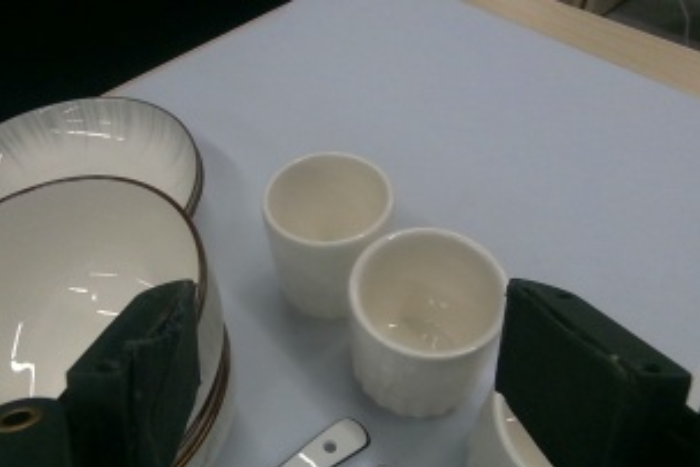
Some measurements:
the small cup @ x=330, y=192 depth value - 265 mm.
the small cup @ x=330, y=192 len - 80 mm.
